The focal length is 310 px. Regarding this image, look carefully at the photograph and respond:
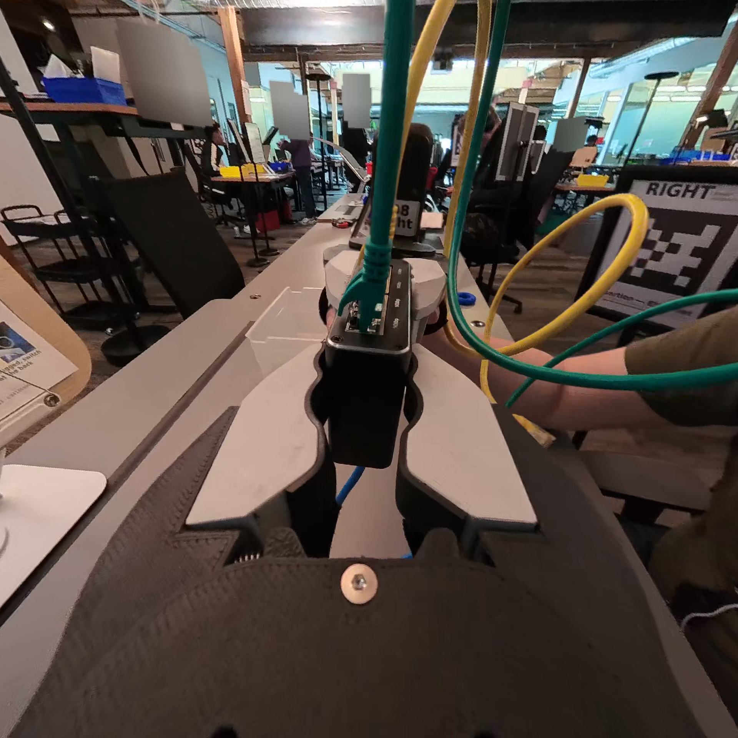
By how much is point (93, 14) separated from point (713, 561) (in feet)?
29.252

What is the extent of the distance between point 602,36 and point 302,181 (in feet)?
15.662

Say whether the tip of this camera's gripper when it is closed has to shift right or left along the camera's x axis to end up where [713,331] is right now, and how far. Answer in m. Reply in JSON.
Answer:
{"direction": "right", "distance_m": 0.343}

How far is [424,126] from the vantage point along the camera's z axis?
0.225 metres

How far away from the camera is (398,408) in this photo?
0.377ft

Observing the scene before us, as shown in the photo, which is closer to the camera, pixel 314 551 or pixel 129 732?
pixel 129 732

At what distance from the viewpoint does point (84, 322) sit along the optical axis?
206.8 centimetres

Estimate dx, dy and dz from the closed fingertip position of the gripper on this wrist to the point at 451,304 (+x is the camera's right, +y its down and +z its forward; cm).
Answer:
(4.8, -2.8, 3.5)

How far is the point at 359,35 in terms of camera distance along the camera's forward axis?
4742mm

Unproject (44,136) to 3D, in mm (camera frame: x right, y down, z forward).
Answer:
(-3817, -2737, 3641)

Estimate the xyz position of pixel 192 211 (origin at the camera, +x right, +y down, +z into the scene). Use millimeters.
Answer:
(-596, -531, 1045)

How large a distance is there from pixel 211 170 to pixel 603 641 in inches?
195.54

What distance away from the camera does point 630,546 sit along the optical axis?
12.61 inches

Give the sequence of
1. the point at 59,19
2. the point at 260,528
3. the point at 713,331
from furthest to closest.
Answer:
the point at 59,19, the point at 713,331, the point at 260,528

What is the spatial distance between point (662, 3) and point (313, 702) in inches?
295.12

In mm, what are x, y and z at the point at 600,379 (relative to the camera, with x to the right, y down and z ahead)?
(85, 4, 113)

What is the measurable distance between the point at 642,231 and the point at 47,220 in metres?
2.697

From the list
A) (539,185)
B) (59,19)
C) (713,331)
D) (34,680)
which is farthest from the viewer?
(59,19)

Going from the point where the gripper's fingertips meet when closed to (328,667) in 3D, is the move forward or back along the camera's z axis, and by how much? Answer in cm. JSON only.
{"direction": "back", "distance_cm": 10.2}

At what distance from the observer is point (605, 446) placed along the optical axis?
135.3 centimetres

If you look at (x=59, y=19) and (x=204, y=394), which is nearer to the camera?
(x=204, y=394)

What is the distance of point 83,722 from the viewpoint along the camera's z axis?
38mm

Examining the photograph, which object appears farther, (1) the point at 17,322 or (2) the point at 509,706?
(1) the point at 17,322

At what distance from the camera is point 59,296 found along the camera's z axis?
101.45 inches

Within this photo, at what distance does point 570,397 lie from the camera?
403 mm

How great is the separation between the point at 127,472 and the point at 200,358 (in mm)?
264

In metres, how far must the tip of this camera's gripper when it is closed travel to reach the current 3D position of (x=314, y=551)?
0.259
